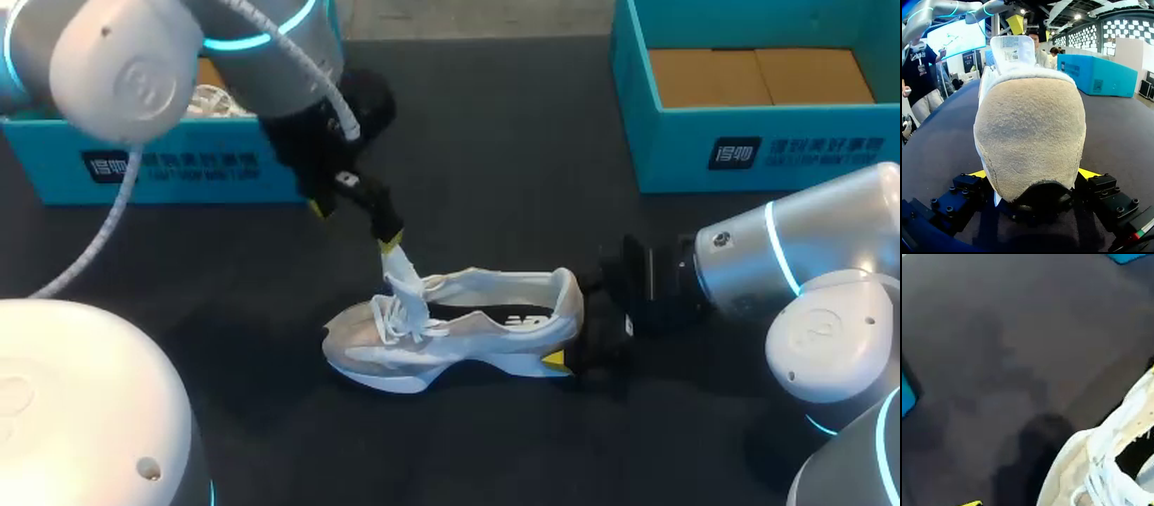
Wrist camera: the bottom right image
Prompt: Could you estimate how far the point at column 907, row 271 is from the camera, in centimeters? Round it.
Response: 38

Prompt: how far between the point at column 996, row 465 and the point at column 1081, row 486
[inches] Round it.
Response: 4

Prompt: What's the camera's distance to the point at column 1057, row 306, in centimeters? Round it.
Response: 33

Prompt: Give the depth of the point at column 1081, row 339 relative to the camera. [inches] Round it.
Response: 12

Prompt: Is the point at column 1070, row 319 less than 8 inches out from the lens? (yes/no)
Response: no

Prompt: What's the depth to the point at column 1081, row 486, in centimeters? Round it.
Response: 19

